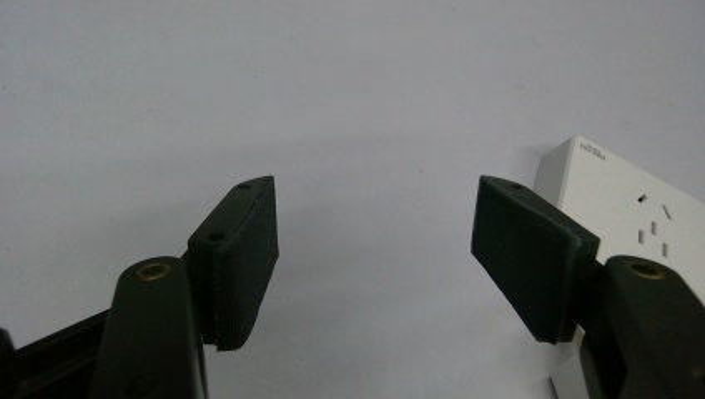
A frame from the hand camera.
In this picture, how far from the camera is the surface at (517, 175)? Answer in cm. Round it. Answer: Somewhere near 20 centimeters.
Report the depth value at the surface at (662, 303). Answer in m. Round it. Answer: It's roughly 0.06 meters from the lens.
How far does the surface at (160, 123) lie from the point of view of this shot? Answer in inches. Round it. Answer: That's 7 inches.
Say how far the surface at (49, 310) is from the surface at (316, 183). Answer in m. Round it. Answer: Looks like 0.11 meters.
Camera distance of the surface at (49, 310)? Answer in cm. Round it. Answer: The depth is 13 centimeters.
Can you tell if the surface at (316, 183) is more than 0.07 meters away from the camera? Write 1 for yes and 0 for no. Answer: 1
